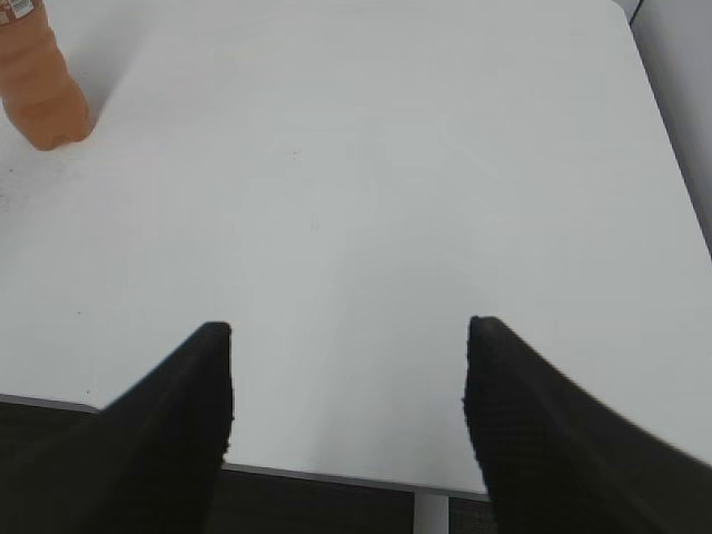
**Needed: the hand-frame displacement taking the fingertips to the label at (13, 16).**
22.8 cm to the left; 6.3 cm up; 31.8 cm forward

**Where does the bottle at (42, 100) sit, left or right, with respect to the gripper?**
left

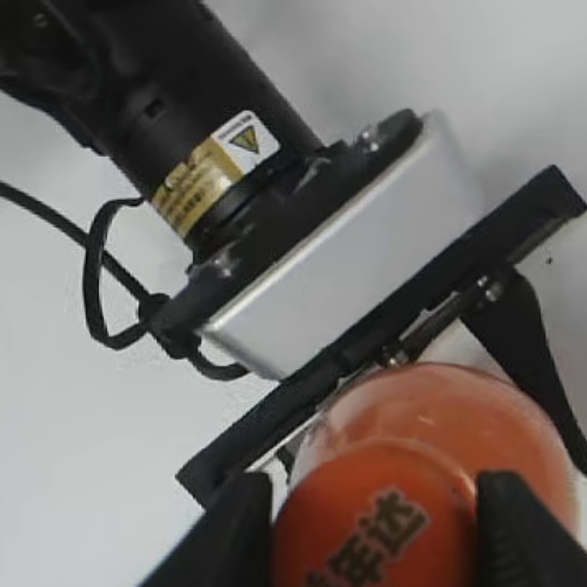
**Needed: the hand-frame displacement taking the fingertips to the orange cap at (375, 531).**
0.0 cm to the left; 0.8 cm up; 1.0 cm back

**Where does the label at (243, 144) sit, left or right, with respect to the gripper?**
left

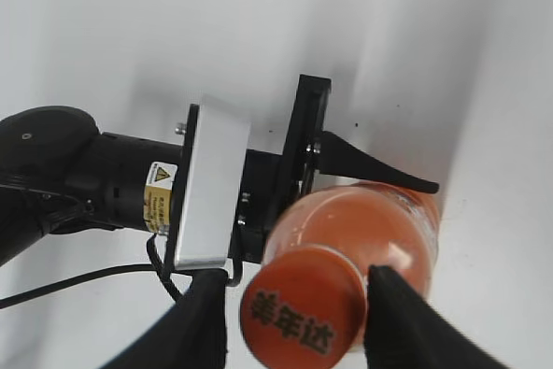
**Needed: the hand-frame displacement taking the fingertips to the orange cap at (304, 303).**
0.2 cm to the right; 0.8 cm up; 1.0 cm back

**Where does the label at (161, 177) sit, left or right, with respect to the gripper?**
left

